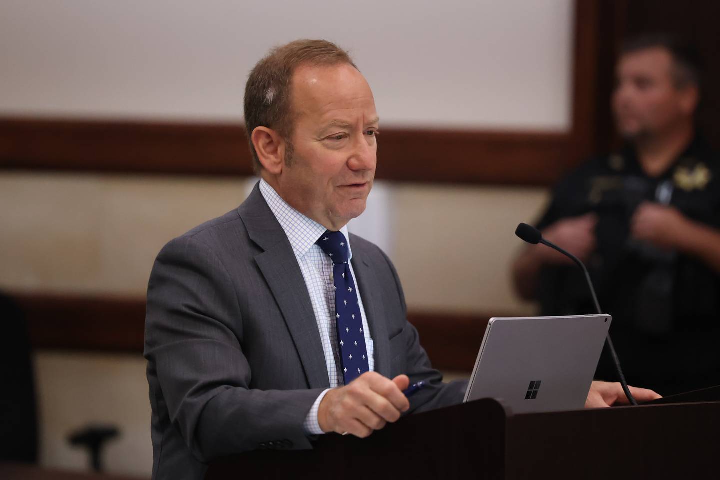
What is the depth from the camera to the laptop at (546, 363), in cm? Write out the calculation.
Edges: (464, 401), (611, 317)
True size across the view ≈ 20.5 cm
Size in the image = √((611 − 464)² + (401 − 317)²) = 169 px
Focal length ≈ 4220 px
Depth = focal length × true size ÷ size in the image = 4220 × 20.5 ÷ 169 = 511.9 cm
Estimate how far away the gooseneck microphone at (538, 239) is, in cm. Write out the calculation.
Edges: (517, 226), (637, 403)
True size across the view ≈ 26.8 cm
Size in the image = √((637 − 517)² + (403 − 226)²) = 214 px
Depth = focal length × true size ÷ size in the image = 4220 × 26.8 ÷ 214 = 528.5 cm
